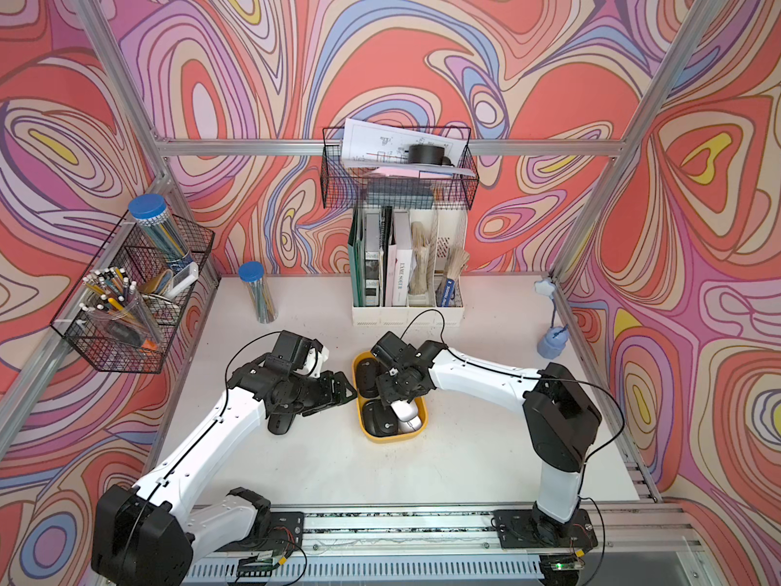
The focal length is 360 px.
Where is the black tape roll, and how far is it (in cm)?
(418, 154), 84.0 cm
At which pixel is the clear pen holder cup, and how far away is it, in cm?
(109, 294), 61.2 cm
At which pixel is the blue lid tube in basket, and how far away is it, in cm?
(150, 212), 70.6 cm
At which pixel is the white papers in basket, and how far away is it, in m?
(363, 142), 0.869 m
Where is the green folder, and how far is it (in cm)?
(357, 246), 88.3 cm
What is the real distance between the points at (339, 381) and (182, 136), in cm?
73.4
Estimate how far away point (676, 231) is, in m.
0.78
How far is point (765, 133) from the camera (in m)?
0.60
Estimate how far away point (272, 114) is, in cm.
87.5
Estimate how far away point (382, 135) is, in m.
0.86
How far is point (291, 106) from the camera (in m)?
0.86
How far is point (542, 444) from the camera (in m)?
0.50
